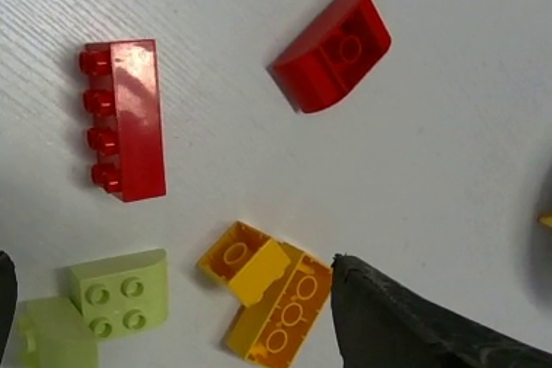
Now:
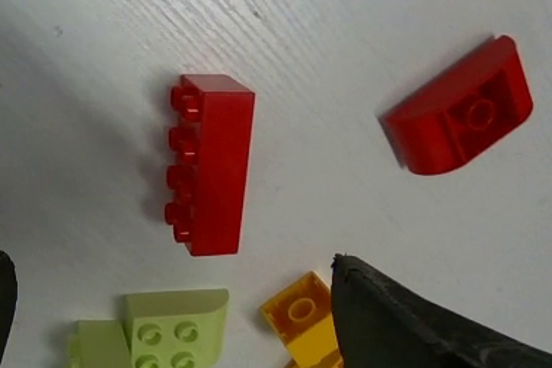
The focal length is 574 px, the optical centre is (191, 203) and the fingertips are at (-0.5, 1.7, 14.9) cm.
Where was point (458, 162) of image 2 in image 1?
[340, 93]
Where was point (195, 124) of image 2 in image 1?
[107, 77]
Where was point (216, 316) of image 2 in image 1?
[158, 269]
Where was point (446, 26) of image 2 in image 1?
out of view
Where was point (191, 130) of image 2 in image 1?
[104, 89]
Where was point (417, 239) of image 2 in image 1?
[322, 176]
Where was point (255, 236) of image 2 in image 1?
[179, 189]
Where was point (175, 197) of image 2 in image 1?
[99, 157]
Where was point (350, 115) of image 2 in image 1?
[241, 68]
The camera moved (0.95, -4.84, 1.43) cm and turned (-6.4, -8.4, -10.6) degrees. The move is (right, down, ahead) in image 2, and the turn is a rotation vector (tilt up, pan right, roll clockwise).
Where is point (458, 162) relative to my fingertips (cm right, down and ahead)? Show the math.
Same point in image 1: (340, 93)
Lens distortion: small
Without the rotation = (340, 93) rotated by (6.4, 8.4, 10.6) degrees = (465, 57)
Shift in y = 57 - 162 = -105 px
Pixels from centre = 57 - 203 = -146 px
Depth = (focal length * move down - pixels from centre * move ahead) / shift = (574 * (-4.84) - (-146) * 1.43) / (-105) = (-2778.16 - (-208.78)) / (-105) = -2569.38 / (-105) = 24.5 cm
Right of the camera = (x - centre x) * depth / focal length = (458 - 191) * 24.5 / 574 = 11.4 cm
Down from the camera = (y - centre y) * depth / focal length = (162 - 203) * 24.5 / 574 = -1.8 cm
From the fingertips = (right, down, depth) - fingertips = (11.4, -1.8, 24.5) - (-0.5, 1.7, 14.9) = (11.9, -3.5, 9.6) cm
Between the fingers? no
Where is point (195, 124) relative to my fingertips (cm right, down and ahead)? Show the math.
Same point in image 1: (107, 77)
Lens distortion: small
Without the rotation = (107, 77) rotated by (6.4, 8.4, 10.6) degrees = (221, 3)
Shift in y = 3 - 124 = -121 px
Pixels from centre = 3 - 203 = -200 px
Depth = (focal length * move down - pixels from centre * move ahead) / shift = (574 * (-4.84) - (-200) * 1.43) / (-121) = (-2778.16 - (-286)) / (-121) = -2492.16 / (-121) = 20.6 cm
Right of the camera = (x - centre x) * depth / focal length = (195 - 191) * 20.6 / 574 = 0.1 cm
Down from the camera = (y - centre y) * depth / focal length = (124 - 203) * 20.6 / 574 = -2.8 cm
From the fingertips = (right, down, depth) - fingertips = (0.1, -2.8, 20.6) - (-0.5, 1.7, 14.9) = (0.6, -4.5, 5.7) cm
Between the fingers? no
